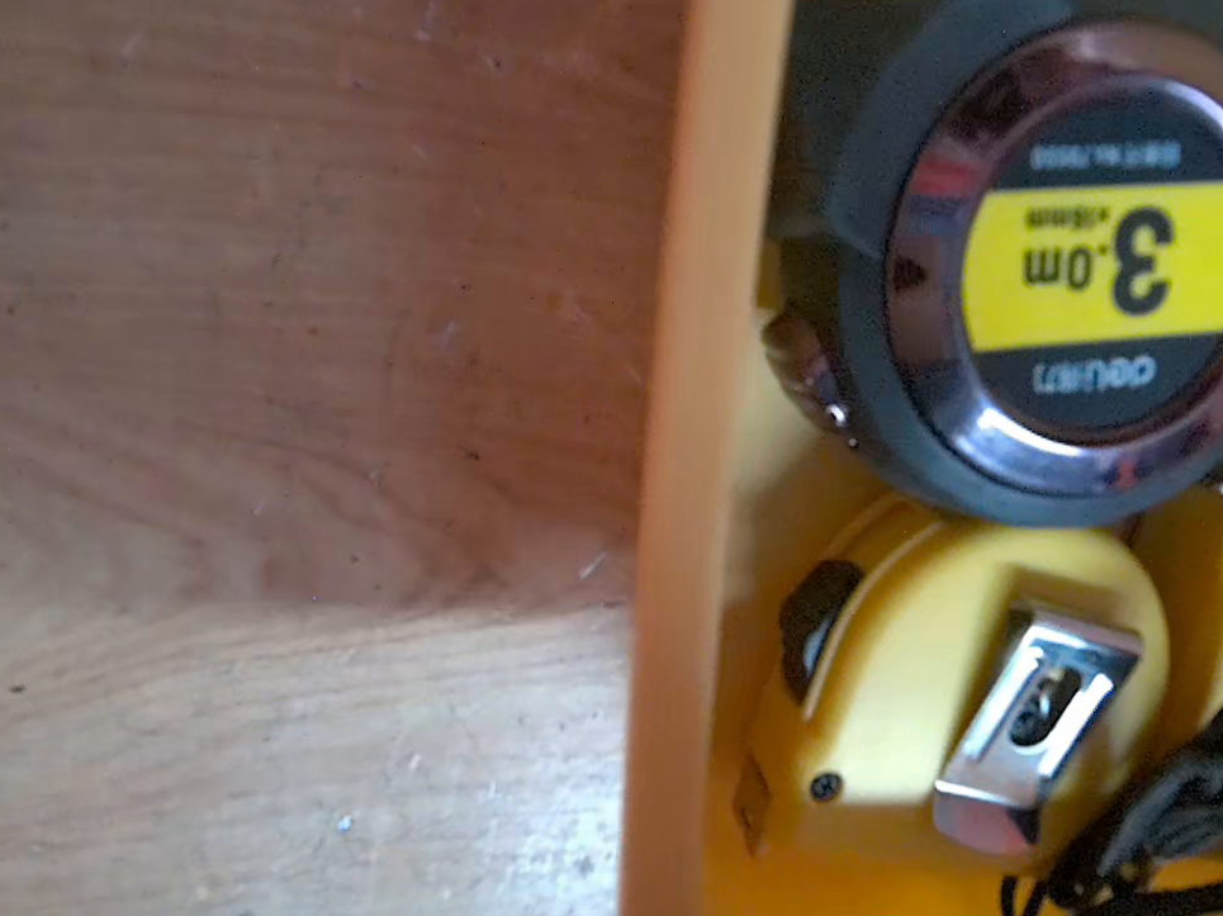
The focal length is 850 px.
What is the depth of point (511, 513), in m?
0.124
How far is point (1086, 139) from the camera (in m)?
0.093
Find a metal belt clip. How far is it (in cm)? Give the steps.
Location: (1067, 664)
Opposite edges: (978, 849), (1082, 622)
Size in pixels = sqrt((1082 - 978)^2 + (849 - 622)^2) = 250 px
Real size: about 3.6 cm
Distance = focal length * real size / size in pixels = 850 * 3.6 / 250 = 12.2 cm
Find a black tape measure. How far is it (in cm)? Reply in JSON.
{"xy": [1042, 227], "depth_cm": 9.4}
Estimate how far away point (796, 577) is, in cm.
12.8
